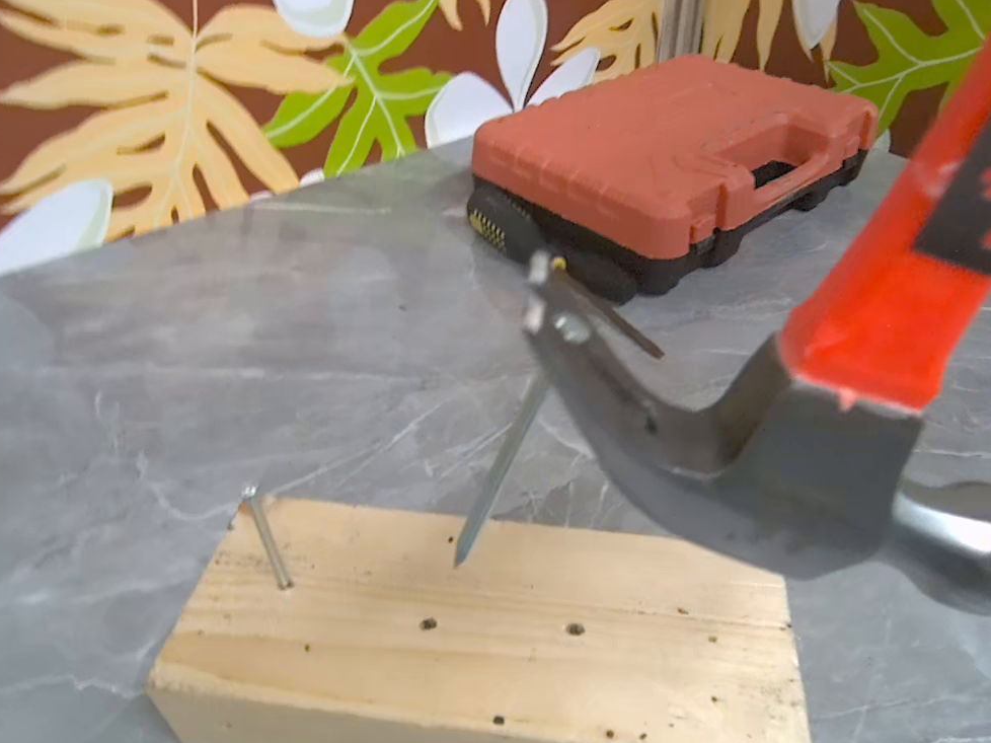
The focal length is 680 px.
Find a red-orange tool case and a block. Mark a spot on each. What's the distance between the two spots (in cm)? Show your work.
Red-orange tool case: at (646, 166), depth ≈ 44.2 cm
Block: at (586, 669), depth ≈ 21.4 cm
Difference in the image plane ≈ 25.0 cm
Depth difference = 44.2 − 21.4 = 22.8 cm
Distance = √(difference in the image plane² + depth difference²) = √(25.0² + 22.8²) = 33.8 cm
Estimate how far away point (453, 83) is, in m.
0.64
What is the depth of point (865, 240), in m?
0.10
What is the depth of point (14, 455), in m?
0.34
